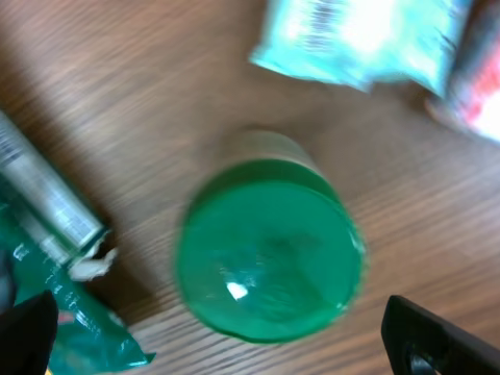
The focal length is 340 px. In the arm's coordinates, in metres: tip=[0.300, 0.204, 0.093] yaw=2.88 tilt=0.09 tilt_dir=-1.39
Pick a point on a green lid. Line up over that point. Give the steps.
Green lid: at (270, 255)
Where the gripper would land: (221, 280)
Error right in the image ≈ 0.015 m
Error up in the image ≈ 0.009 m
Image right, in the arm's axes = (cos(yaw), sin(yaw)) = (cos(2.88), sin(2.88)) = (-0.966, 0.259)
Image up, in the arm's axes = (-sin(yaw), cos(yaw)) = (-0.259, -0.966)
Move = error right · image right + error up · image up = 0.015 · (-0.966, 0.259) + 0.009 · (-0.259, -0.966) = (-0.017, -0.005) m
Goal = tip + move = (0.300, 0.204) + (-0.017, -0.005) = (0.283, 0.199) m
Length of the move = √((-0.017)² + (-0.005)²) = 0.018 m
Lined up already (within 0.02 m)? 0.018 < 0.02, so yes
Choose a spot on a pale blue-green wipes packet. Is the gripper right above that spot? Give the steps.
Pale blue-green wipes packet: at (355, 43)
Where the gripper would land: (221, 280)
Error right in the image ≈ 0.054 m
Error up in the image ≈ 0.074 m
Image right, in the arm's axes = (cos(yaw), sin(yaw)) = (cos(2.88), sin(2.88)) = (-0.966, 0.259)
Image up, in the arm's axes = (-sin(yaw), cos(yaw)) = (-0.259, -0.966)
Move = error right · image right + error up · image up = 0.054 · (-0.966, 0.259) + 0.074 · (-0.259, -0.966) = (-0.071, -0.057) m
Goal = tip + move = (0.300, 0.204) + (-0.071, -0.057) = (0.229, 0.147) m
Length of the move = √((-0.071)² + (-0.057)²) = 0.091 m
Lined up (within 0.02 m)? 0.091 ≥ 0.02, so no
